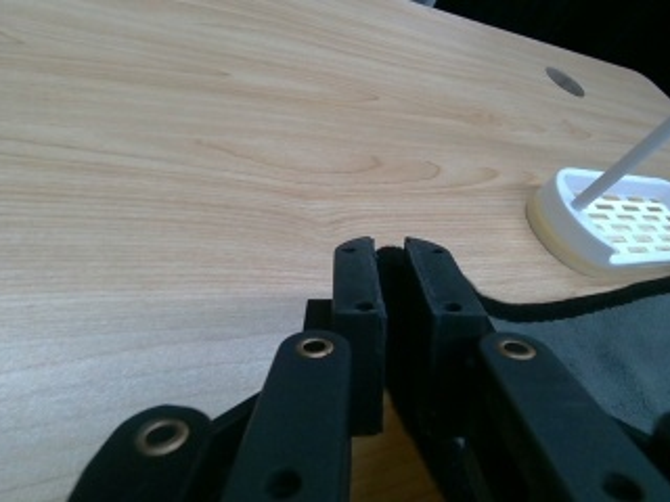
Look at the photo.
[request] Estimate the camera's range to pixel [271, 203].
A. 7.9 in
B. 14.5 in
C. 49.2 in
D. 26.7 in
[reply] A. 7.9 in
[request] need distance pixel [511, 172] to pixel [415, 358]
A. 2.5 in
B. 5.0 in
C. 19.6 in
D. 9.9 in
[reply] D. 9.9 in
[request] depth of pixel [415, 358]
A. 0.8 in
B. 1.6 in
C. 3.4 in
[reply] C. 3.4 in
